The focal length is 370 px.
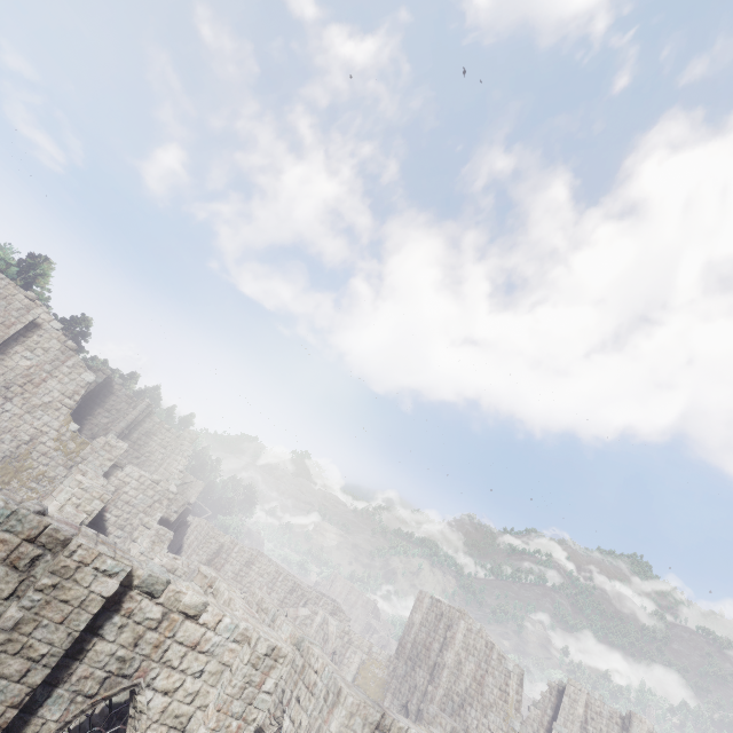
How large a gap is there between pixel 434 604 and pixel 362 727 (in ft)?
90.1

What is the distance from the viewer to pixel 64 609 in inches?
289

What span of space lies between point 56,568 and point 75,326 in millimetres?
80581

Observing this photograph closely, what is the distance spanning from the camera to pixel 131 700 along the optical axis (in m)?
8.25

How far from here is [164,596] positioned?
8641 mm

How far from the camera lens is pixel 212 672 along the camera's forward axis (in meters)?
9.02

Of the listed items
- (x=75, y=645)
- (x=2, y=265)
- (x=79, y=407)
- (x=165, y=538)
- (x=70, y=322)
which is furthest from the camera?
(x=70, y=322)

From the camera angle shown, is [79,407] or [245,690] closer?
[245,690]

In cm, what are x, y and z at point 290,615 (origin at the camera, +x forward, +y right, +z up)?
(2875, -597, -1954)

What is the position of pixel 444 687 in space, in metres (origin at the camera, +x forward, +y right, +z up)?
(28.80, 6.16, -25.24)

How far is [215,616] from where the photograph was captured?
922 centimetres

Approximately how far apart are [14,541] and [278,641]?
662 cm

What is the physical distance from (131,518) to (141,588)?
66.4 feet

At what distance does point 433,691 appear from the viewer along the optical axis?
2898 cm

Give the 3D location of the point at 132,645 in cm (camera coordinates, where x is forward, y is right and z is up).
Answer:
(818, -523, -622)

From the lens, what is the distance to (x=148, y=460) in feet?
110

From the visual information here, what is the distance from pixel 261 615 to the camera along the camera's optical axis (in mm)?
17484

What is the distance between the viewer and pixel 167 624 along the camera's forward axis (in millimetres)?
8609

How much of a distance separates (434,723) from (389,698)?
57.0 feet

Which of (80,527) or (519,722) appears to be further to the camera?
(519,722)

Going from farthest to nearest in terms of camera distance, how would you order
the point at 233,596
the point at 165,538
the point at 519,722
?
the point at 519,722 > the point at 165,538 > the point at 233,596

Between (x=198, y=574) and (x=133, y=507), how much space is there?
15.1m

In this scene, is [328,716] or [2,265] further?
[2,265]
